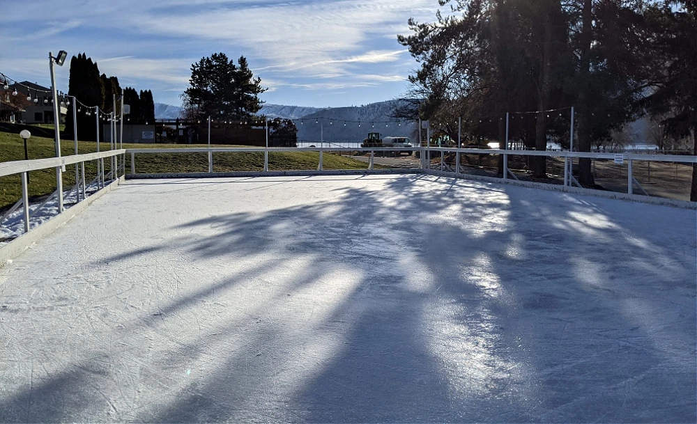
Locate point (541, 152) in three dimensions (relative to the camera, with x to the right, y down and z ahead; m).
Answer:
(4.95, -1.52, 15.30)

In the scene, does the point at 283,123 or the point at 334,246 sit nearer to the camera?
the point at 334,246

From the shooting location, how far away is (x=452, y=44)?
77.7 ft

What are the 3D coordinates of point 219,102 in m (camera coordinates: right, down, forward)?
(-13.31, -11.27, 61.38)

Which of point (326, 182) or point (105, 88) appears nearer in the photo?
point (326, 182)

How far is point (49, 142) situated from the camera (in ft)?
82.7

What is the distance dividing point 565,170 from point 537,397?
12.1m

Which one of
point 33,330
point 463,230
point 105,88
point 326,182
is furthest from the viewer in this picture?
point 105,88

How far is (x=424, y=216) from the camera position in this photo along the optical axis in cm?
930

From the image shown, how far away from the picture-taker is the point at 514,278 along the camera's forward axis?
512 centimetres

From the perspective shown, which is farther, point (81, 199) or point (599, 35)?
point (599, 35)

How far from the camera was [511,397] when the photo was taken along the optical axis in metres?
2.79

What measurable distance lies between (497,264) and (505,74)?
1718 cm

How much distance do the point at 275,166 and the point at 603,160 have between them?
12770 millimetres

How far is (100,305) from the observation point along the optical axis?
4289 mm

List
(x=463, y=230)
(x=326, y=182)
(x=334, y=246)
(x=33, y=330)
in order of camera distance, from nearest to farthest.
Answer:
(x=33, y=330), (x=334, y=246), (x=463, y=230), (x=326, y=182)

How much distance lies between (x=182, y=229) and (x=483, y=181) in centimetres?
1134

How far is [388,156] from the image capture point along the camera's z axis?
43.5m

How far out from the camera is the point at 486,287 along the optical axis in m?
4.86

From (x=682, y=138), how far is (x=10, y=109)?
37254 mm

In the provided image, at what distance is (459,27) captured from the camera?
915 inches

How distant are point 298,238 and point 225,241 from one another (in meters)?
0.86

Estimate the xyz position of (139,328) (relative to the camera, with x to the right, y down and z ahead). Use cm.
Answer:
(-132, 74, 377)
